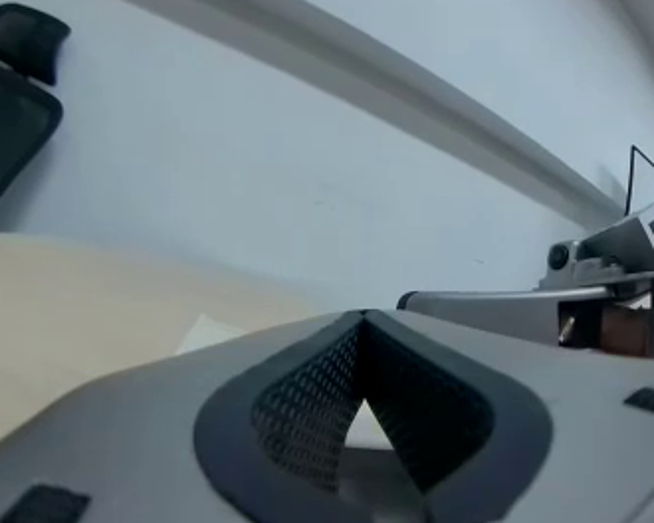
Is it more than 40 centimeters from the camera to the spot at x=147, y=115?
Options: Yes | No
Answer: Yes
Which is at a greater distance from the camera, the spot at x=262, y=254 or the spot at x=466, y=310?
Options: the spot at x=466, y=310 | the spot at x=262, y=254
Answer: the spot at x=262, y=254
Work out how far the spot at x=547, y=161 is from the camera's viewpoint.
Options: 67 centimeters | 30 centimeters | 100 centimeters | 45 centimeters
Answer: 100 centimeters
Does the gap between the lens and the spot at x=191, y=304 exceed 100 centimeters?
Options: Yes | No
Answer: No
Depth estimate for the spot at x=234, y=288, please.
Options: 88 centimeters | 41 centimeters
Answer: 88 centimeters
So how far away from us is the spot at x=468, y=52 in this picture?
Options: 126 centimeters | 74 centimeters
Answer: 74 centimeters
Using depth, how far is the spot at x=547, y=161 from the spot at x=262, y=254?
Options: 357 centimeters | 67 centimeters | 204 centimeters | 117 centimeters
Answer: 117 centimeters
